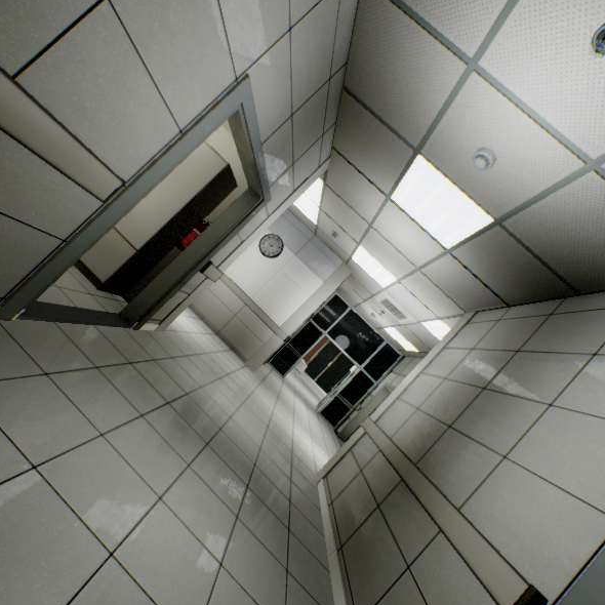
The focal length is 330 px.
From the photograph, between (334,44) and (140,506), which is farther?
(334,44)

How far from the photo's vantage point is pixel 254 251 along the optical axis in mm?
7763

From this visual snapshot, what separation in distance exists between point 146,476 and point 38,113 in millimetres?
1895

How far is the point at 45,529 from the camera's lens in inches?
48.2

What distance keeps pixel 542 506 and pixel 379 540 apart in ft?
4.32

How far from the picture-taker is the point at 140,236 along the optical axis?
3.77 m

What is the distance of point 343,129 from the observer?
3.80m

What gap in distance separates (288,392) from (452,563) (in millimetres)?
7509

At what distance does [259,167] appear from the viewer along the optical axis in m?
3.14

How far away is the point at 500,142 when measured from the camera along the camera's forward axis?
2.48 metres

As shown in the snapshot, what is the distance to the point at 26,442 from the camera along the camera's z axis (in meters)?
1.45

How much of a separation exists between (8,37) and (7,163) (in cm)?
50

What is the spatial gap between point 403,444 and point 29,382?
10.8ft

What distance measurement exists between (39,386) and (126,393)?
712 millimetres

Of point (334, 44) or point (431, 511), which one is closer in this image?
point (431, 511)

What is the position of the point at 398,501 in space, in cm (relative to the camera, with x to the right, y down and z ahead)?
(81, 170, 281)

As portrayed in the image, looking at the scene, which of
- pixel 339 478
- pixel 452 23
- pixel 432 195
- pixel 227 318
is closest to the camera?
pixel 452 23

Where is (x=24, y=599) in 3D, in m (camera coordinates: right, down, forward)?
(-0.89, 0.94, 1.01)

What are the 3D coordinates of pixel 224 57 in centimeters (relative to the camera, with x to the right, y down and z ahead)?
(-45, -141, 189)

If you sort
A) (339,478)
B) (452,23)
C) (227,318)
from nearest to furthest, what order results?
1. (452,23)
2. (339,478)
3. (227,318)

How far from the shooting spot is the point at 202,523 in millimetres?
1966

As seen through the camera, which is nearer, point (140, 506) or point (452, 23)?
point (140, 506)

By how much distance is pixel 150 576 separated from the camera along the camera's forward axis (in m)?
1.41
